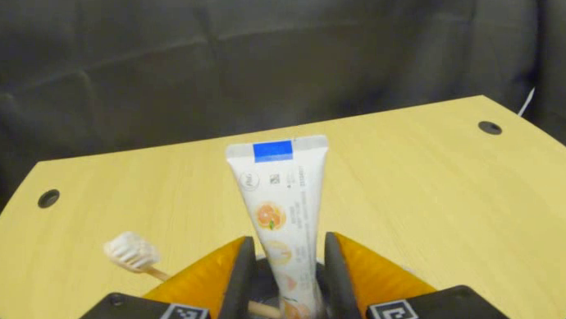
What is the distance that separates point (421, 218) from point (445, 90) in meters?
0.469

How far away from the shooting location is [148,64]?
48.1 cm

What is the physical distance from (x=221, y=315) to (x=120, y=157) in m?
0.513

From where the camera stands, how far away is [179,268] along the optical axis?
0.268m

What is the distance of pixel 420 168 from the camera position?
0.381 meters

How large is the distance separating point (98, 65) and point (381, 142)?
63.7 centimetres

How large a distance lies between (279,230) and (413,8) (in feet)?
1.994

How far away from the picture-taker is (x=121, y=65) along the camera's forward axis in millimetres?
470

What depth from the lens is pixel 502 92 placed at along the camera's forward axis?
578 mm

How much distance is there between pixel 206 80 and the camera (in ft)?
1.707

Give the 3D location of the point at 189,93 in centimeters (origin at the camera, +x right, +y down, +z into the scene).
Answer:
(-20.7, -15.9, 53.0)

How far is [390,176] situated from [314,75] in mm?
306

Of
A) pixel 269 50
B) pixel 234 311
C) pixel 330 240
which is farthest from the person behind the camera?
pixel 269 50

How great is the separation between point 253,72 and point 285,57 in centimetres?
7.6

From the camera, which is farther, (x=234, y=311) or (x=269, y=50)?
(x=269, y=50)

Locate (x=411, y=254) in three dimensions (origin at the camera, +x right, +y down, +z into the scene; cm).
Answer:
(13.5, 12.0, 24.1)

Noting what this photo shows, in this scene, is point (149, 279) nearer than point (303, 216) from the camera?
No

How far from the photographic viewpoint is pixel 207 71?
50.9cm

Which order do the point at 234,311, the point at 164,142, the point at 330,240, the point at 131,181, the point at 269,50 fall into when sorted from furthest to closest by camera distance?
the point at 164,142
the point at 269,50
the point at 131,181
the point at 330,240
the point at 234,311

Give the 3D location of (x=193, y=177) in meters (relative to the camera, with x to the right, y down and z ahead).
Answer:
(-0.146, 0.037, 0.412)

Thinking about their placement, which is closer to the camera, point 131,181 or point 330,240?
point 330,240

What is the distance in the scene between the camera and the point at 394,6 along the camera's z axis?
45.3 centimetres

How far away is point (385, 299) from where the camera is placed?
82 millimetres
